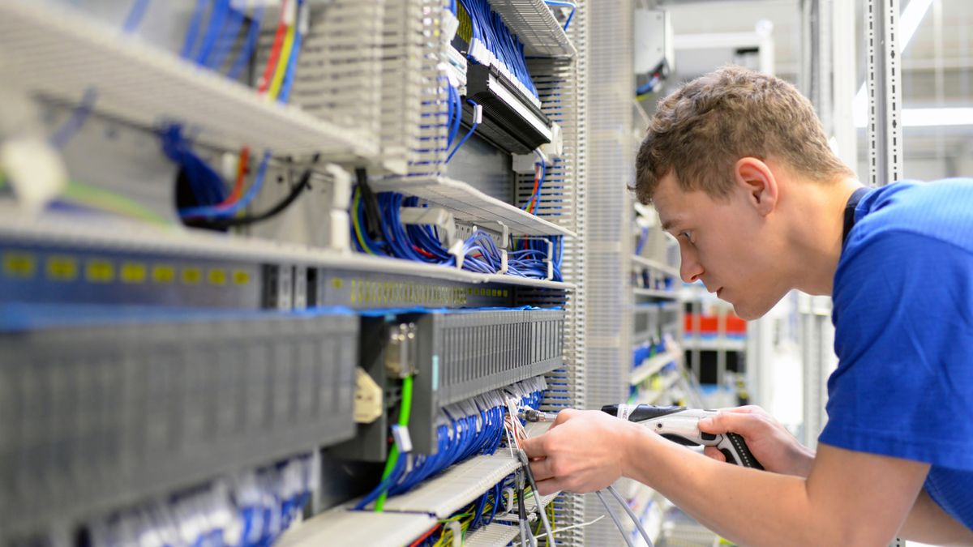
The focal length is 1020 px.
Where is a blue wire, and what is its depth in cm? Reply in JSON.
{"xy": [239, 202], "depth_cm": 71.7}
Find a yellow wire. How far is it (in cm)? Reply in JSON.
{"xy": [282, 64], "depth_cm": 78.2}
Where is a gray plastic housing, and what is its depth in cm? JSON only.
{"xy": [454, 366], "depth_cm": 91.7}
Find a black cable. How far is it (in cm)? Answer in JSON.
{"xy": [262, 215], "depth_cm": 73.1}
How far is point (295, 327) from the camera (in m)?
0.699
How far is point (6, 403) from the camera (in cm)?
52.9
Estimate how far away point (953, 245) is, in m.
0.802
